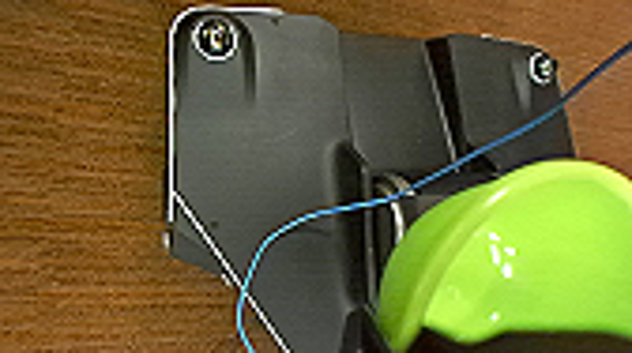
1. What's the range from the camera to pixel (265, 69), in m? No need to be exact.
0.45 m
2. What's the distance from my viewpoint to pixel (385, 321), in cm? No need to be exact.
13 cm
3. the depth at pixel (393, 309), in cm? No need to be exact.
12 cm
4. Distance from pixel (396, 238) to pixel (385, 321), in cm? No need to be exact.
24 cm
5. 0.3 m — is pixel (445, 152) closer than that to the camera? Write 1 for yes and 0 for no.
0
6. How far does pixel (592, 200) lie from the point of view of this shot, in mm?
119 mm
